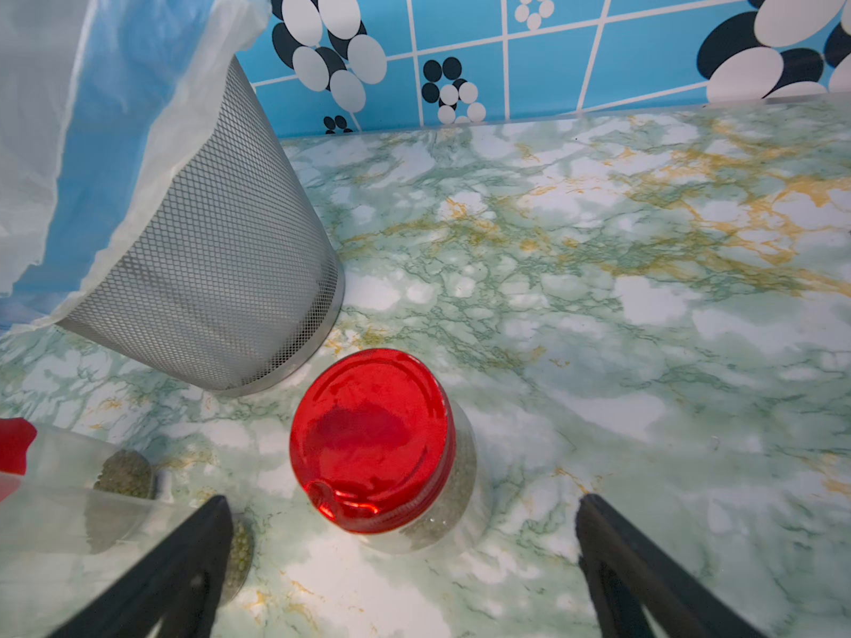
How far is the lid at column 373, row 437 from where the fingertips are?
It's 3.8 centimetres.

